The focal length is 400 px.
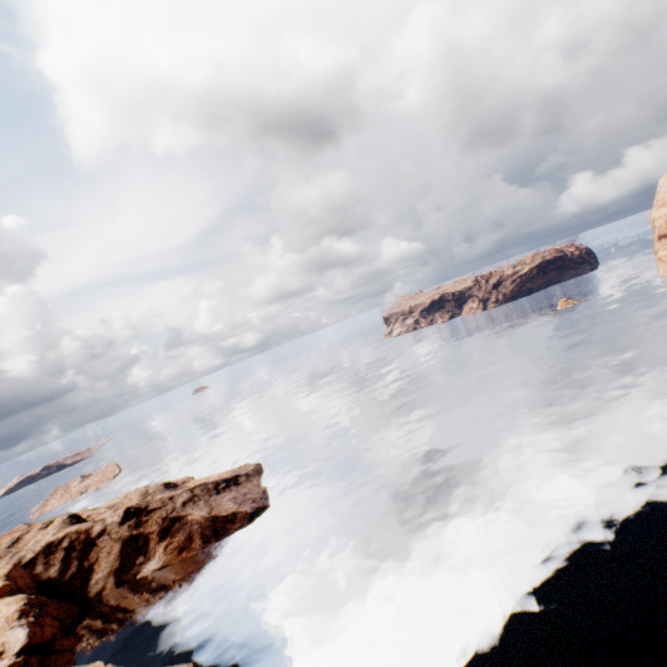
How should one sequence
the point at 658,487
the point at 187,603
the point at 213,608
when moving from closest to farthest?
the point at 658,487, the point at 213,608, the point at 187,603

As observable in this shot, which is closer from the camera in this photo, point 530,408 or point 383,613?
point 383,613

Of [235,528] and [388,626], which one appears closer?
[388,626]

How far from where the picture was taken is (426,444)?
221 feet

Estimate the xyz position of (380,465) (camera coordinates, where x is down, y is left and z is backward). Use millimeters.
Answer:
(22297, -7978, -66468)

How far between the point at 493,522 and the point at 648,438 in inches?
854

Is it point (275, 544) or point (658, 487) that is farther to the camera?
point (275, 544)

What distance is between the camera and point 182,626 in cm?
4696

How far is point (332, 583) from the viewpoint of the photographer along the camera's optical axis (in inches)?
1715

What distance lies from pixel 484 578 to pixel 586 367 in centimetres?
5094

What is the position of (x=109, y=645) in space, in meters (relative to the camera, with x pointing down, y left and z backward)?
(37.43, 26.65, -49.10)

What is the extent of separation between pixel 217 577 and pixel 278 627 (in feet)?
55.2

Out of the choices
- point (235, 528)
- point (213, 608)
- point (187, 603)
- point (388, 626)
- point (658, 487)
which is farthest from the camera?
point (235, 528)

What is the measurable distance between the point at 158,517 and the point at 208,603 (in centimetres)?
2112

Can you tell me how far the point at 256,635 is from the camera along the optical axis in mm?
40796

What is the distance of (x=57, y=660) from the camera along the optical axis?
48579mm

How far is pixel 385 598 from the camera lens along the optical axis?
3842cm

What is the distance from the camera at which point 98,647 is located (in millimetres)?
49524

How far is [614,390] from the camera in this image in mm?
59370

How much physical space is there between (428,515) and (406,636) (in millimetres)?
15960

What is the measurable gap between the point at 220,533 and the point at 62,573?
23.8 meters

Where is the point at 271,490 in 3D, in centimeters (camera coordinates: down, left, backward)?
(2923, 1127, -7435)

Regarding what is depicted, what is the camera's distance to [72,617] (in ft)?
190
